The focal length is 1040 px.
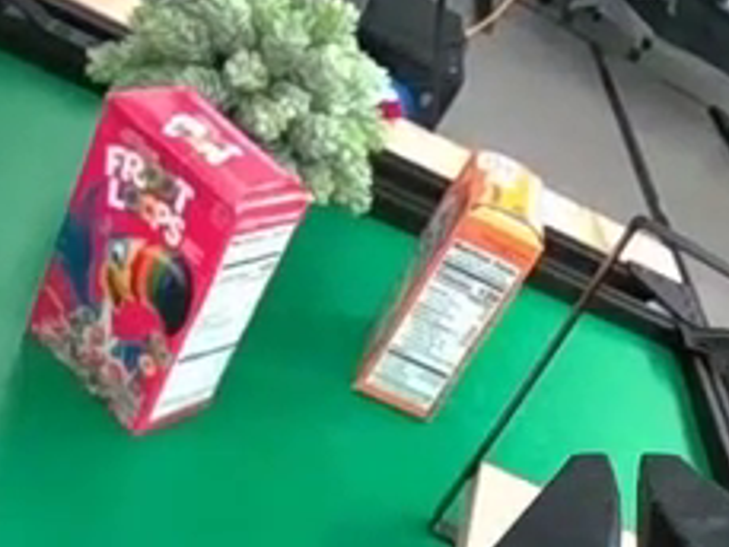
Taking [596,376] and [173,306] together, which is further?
[596,376]

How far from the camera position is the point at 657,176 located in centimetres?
383.8

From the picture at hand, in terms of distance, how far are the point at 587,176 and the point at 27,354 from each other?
3.130 m

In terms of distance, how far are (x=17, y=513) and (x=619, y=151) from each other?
144.25 inches

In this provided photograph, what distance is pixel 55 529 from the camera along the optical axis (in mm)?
389

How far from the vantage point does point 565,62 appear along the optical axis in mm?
4497

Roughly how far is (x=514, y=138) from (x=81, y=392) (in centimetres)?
309.0

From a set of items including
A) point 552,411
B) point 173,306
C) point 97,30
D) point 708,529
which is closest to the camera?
point 708,529

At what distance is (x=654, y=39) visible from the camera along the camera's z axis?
4.837 meters

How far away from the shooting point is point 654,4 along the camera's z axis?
4.769 m

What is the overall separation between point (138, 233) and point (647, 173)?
3.602m

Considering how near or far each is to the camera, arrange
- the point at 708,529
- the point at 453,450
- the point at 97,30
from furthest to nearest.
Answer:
the point at 97,30 > the point at 453,450 > the point at 708,529

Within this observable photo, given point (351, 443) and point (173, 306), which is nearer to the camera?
point (173, 306)

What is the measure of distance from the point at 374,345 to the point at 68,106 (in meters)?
0.240

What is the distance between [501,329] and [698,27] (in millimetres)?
4569

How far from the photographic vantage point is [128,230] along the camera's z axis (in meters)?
0.423

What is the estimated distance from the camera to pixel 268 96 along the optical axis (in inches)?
19.86

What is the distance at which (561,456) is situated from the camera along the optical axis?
567 mm

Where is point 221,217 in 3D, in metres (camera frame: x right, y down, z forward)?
(-0.050, -0.020, 0.395)

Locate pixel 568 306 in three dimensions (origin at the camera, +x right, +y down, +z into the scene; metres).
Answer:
(0.143, 0.023, 0.717)

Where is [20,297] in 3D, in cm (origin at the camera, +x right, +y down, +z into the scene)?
(-14.7, 1.1, 48.6)

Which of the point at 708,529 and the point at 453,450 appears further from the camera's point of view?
the point at 453,450

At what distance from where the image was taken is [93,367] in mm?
449
